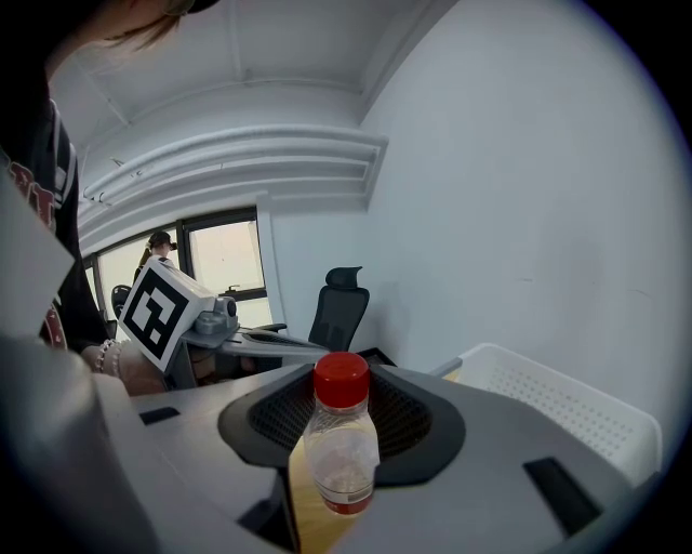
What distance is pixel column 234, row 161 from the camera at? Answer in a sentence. It's 3.2 feet away.
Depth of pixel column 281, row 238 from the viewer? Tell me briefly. Roughly 4.4 feet from the viewpoint.
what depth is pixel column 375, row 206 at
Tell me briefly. 4.5 feet from the camera.
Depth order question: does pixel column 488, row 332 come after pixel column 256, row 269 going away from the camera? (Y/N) N.
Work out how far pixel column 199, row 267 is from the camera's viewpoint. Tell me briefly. 4.5 feet.
